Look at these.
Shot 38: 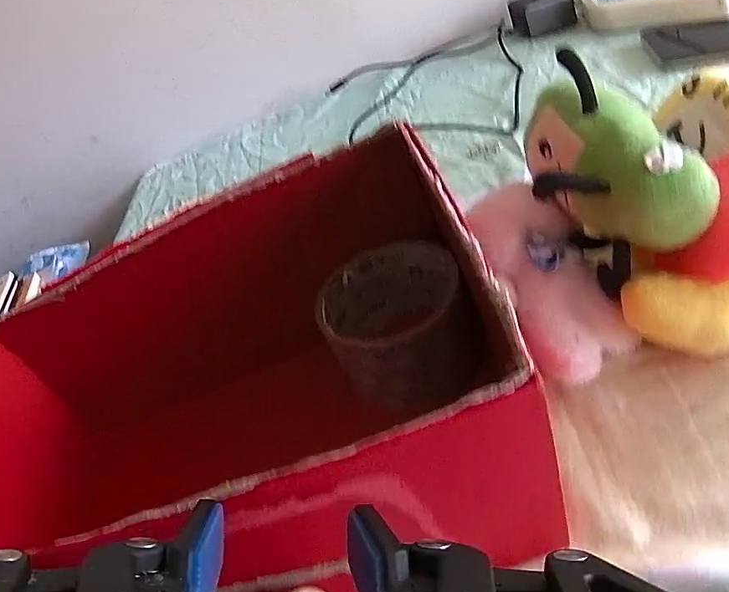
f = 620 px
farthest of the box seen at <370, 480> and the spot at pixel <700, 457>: The spot at pixel <700, 457>.
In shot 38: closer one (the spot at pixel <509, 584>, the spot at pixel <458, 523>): The spot at pixel <509, 584>.
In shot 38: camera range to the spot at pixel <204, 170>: 0.691 metres.
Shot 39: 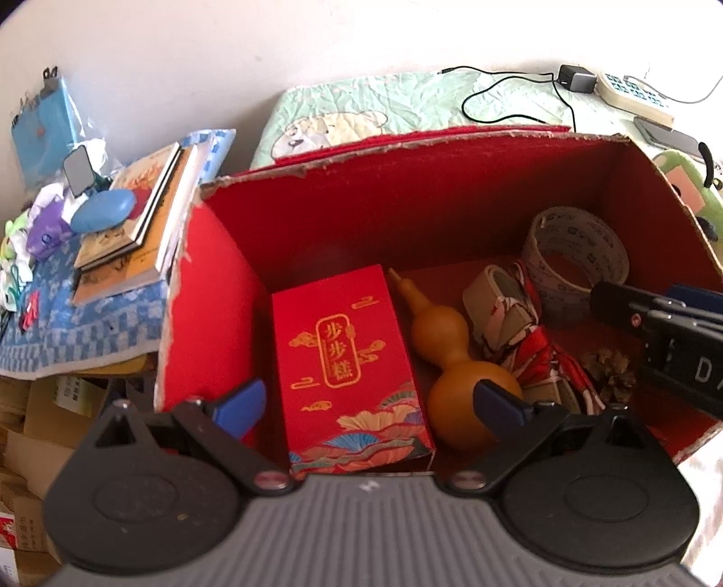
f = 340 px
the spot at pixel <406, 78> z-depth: 0.470 metres.
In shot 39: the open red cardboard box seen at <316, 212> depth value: 0.209 metres.
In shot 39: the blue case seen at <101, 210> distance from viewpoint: 0.332 metres.
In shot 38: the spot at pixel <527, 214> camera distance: 0.336 metres.
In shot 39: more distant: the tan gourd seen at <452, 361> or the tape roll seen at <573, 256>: The tape roll.
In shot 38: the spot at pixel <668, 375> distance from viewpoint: 0.306 metres.
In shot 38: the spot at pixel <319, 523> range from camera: 0.209 metres.
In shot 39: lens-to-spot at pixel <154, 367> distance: 0.296 metres.
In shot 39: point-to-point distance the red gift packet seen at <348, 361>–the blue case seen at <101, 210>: 0.406 metres.
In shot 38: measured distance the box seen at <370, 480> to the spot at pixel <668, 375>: 0.196 metres.
